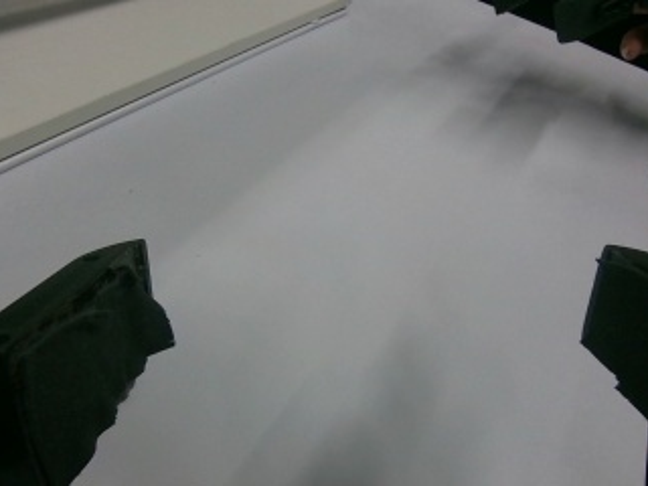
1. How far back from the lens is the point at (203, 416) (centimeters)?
around 13.8 cm
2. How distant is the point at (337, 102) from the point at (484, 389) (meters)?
around 0.196 m
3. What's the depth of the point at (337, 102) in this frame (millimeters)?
around 283 mm
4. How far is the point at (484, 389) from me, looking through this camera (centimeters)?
around 16.2 cm
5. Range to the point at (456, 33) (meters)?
around 0.402 m
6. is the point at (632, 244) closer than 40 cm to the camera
yes
